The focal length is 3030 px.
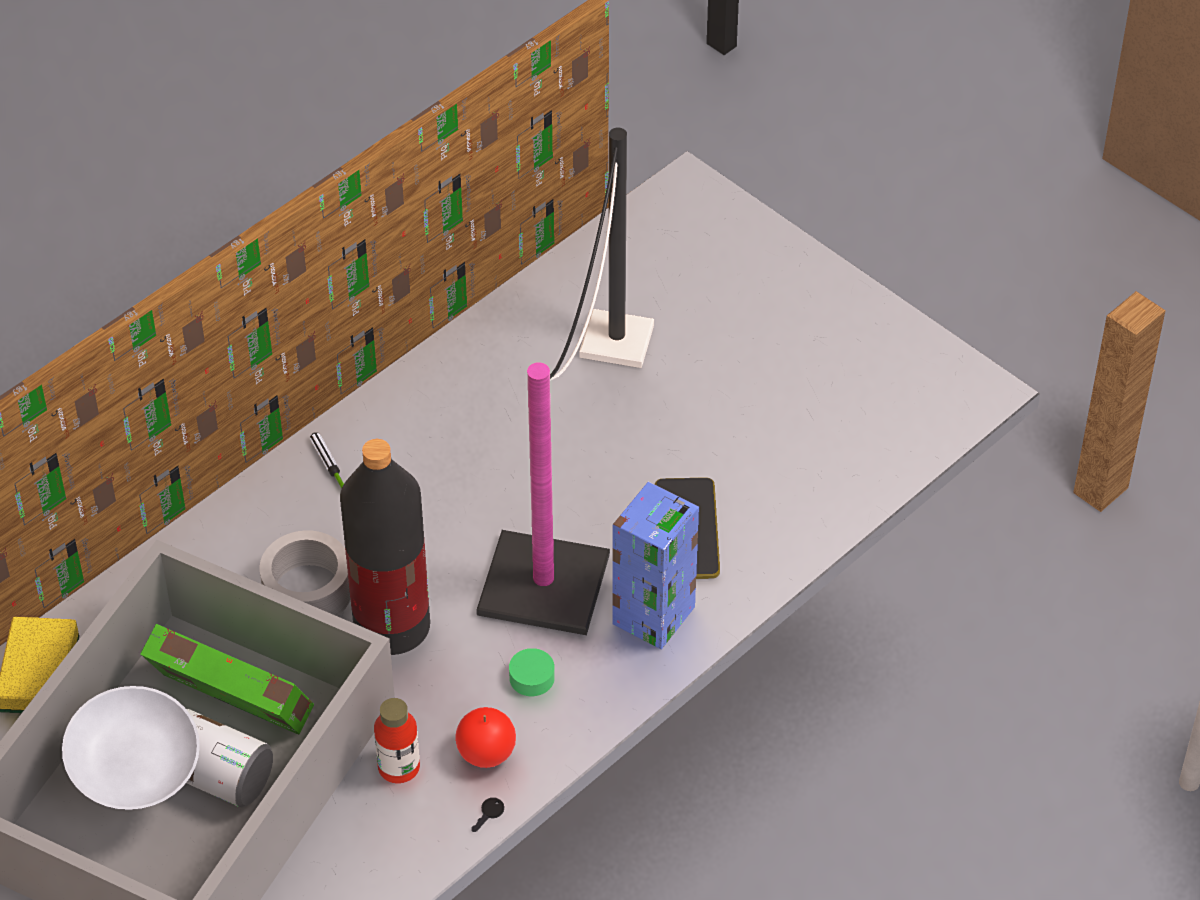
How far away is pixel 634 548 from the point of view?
333.5cm

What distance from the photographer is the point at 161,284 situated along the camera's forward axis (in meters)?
4.760

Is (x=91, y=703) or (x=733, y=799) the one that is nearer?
(x=91, y=703)

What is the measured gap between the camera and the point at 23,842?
3.141m

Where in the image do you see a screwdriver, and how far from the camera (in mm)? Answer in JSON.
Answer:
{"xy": [326, 456], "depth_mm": 3612}

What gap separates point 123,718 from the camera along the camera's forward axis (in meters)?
3.285

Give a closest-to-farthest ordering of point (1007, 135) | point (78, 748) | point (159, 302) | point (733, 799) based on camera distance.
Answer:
point (78, 748) → point (159, 302) → point (733, 799) → point (1007, 135)

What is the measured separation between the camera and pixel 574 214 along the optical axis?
415.5cm

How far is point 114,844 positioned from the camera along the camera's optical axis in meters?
3.276

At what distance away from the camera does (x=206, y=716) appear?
338.3 cm

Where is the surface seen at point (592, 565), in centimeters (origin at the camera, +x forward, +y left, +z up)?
(350.4, 0.9, -13.3)

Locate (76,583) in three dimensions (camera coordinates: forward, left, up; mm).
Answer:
(3774, 651, -166)

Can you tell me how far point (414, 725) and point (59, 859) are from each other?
40.8 centimetres

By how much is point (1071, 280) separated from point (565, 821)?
1.276 meters

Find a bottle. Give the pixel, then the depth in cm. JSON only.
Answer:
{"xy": [386, 549], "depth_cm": 329.3}

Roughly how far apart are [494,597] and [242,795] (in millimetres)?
393

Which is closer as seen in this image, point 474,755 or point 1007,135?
point 474,755

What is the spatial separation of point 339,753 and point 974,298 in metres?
1.778

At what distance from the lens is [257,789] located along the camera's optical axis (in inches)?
129.96
